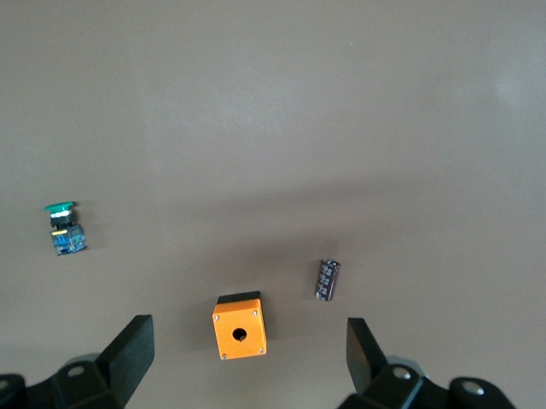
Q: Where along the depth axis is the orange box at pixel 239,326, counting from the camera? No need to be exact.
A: Its depth is about 0.50 m.
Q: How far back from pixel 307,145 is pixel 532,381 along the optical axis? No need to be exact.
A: By about 0.09 m.
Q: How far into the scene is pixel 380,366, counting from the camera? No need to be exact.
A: The depth is 0.11 m.
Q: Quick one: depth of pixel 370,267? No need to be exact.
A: 0.55 m, roughly.
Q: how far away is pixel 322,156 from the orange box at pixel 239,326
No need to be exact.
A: Roughly 0.29 m.
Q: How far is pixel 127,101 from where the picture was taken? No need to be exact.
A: 0.49 m, roughly.
